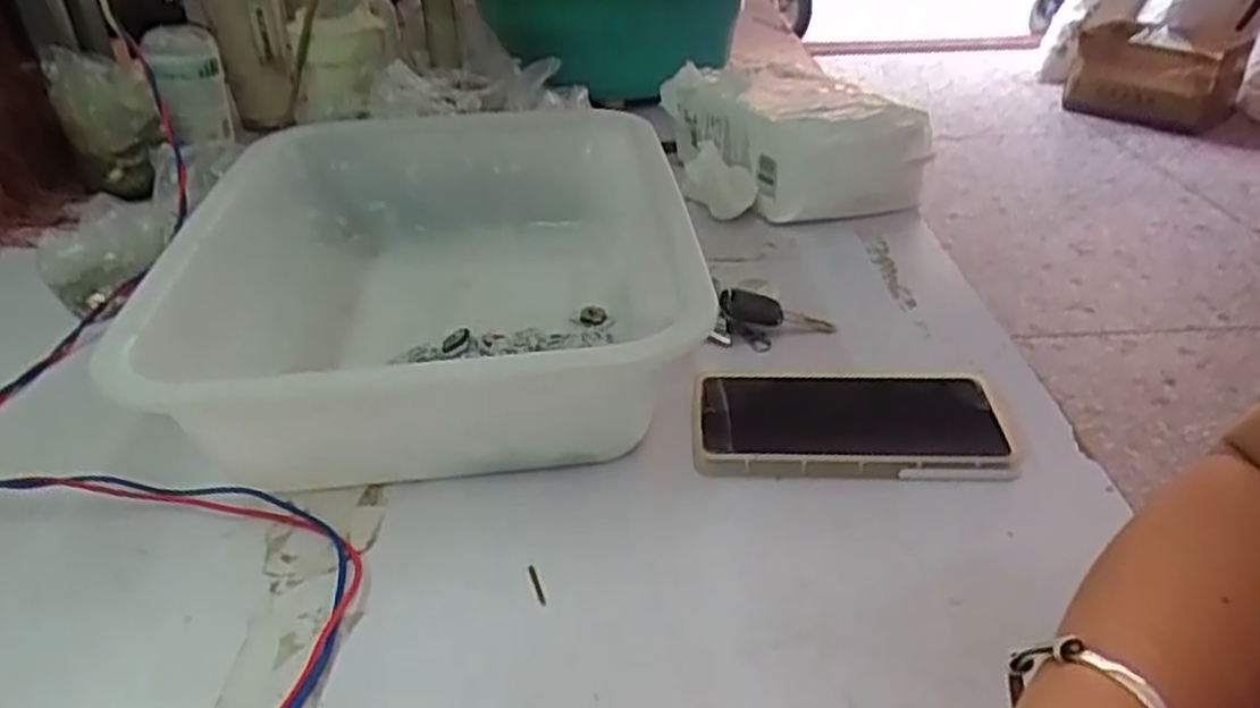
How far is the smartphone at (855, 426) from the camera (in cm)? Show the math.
Edges: (693, 431), (1012, 433)
Actual size parallel to the image plane ≈ 17.6 cm
Size in the image = sqrt((1012 - 693)^2 + (433 - 431)^2) = 319 px
Focal length ≈ 880 px
Depth = focal length * actual size / size in the image = 880 * 17.6 / 319 = 48.6 cm
